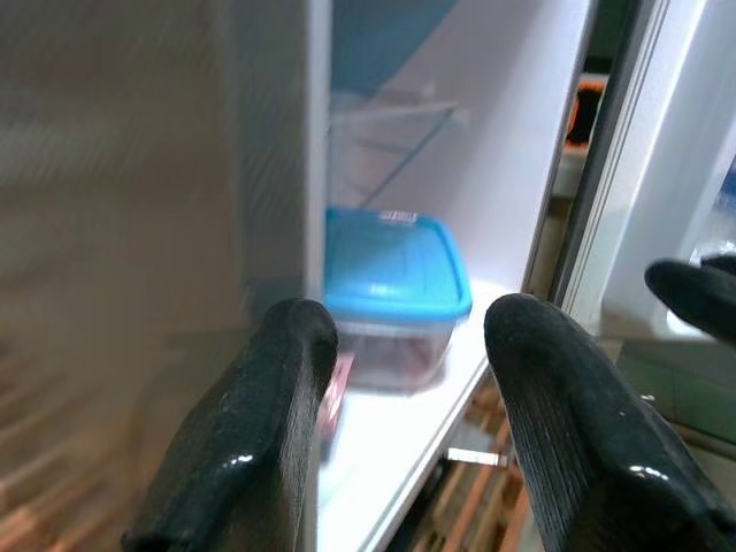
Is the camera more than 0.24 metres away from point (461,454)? yes
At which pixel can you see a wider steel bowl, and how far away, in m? I don't see any wider steel bowl in this image.
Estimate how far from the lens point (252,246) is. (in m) about 0.102 metres
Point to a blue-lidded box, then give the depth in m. (398,271), 0.345 metres
